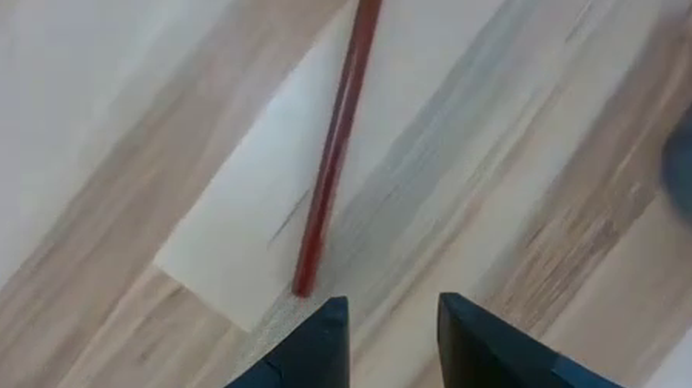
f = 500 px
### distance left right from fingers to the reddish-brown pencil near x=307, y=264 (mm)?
left by 24 mm

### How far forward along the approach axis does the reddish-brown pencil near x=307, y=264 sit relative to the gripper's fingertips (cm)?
6.7 cm

